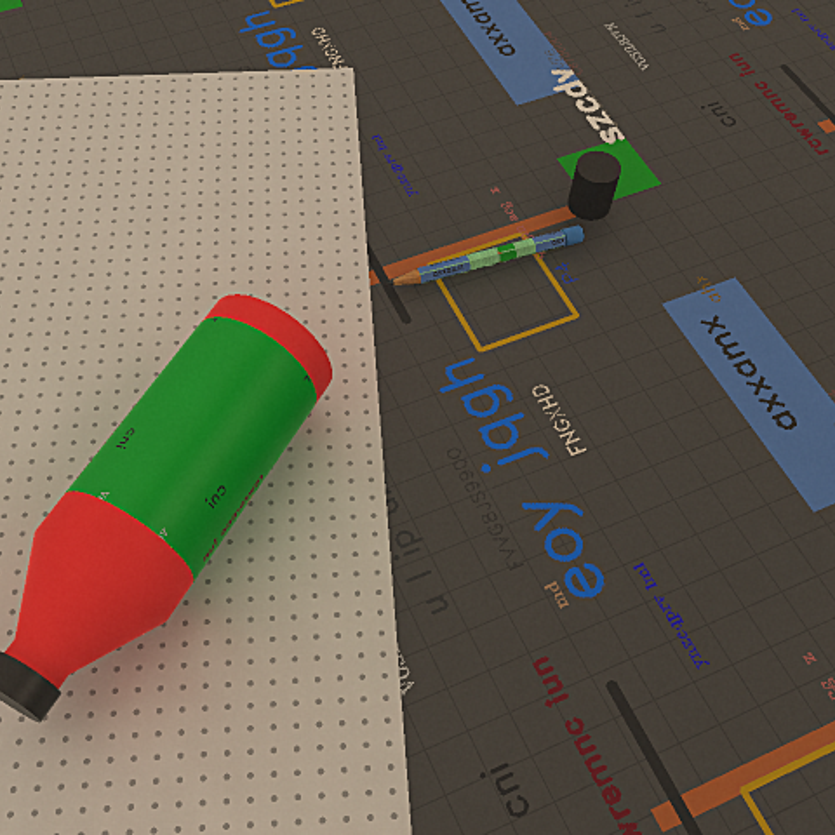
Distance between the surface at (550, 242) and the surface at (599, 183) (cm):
4.1cm
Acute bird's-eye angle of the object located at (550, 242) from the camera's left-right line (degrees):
20°
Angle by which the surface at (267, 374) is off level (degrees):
34°
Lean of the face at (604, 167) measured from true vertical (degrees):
90°
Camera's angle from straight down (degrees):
32°
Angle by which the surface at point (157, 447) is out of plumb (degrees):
89°
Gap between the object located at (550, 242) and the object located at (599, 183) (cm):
1.2cm
